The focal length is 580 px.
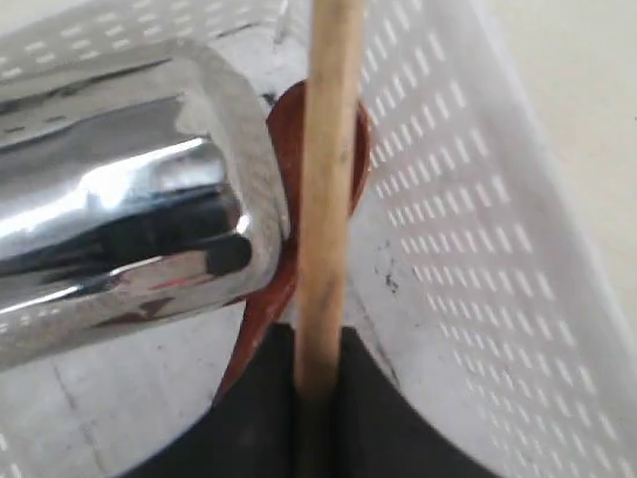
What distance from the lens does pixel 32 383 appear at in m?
0.170

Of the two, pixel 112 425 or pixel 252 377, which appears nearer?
pixel 252 377

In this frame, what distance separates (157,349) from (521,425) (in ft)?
0.384

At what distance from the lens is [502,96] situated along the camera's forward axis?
0.189 meters

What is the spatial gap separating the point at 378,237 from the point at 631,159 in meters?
0.090

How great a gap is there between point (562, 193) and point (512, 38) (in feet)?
0.176

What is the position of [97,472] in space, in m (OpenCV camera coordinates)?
(-0.066, 0.070, 0.174)

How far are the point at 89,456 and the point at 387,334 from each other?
9.7cm

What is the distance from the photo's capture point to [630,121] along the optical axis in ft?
0.651

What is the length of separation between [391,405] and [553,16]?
160 mm

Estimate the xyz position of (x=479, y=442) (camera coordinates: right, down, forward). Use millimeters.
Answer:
(51, 65, 190)

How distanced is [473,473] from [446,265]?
0.394 feet

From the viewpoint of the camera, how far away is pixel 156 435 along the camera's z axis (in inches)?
6.93

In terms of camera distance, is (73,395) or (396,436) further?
(73,395)

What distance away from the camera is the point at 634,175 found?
7.83 inches

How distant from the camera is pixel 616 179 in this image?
0.198m

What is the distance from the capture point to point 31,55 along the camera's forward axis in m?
0.166

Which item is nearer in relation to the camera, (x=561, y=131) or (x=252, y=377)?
(x=252, y=377)

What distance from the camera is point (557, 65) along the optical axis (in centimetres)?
19.4

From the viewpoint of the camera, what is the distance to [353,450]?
0.075m

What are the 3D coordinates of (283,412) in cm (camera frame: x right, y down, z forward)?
(-0.5, 2.4, 8.2)
